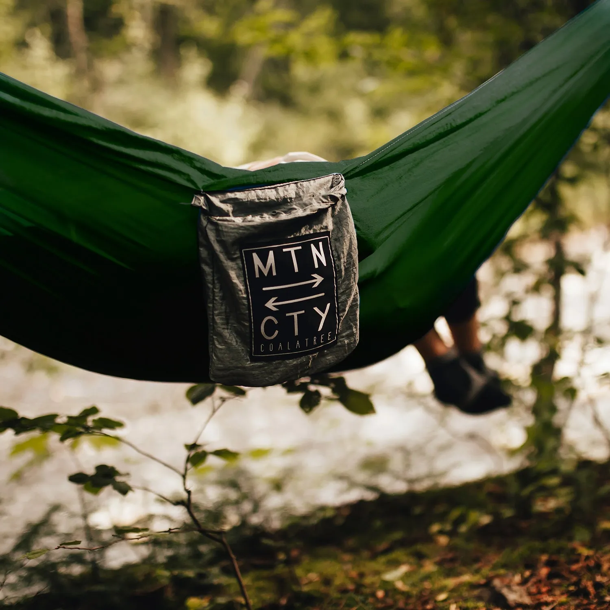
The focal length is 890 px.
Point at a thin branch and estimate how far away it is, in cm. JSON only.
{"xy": [119, 540], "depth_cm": 111.8}
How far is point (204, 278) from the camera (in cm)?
105.4
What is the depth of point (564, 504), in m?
1.547
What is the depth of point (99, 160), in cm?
104.9
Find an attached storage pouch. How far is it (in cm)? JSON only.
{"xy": [279, 280], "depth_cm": 105.4}
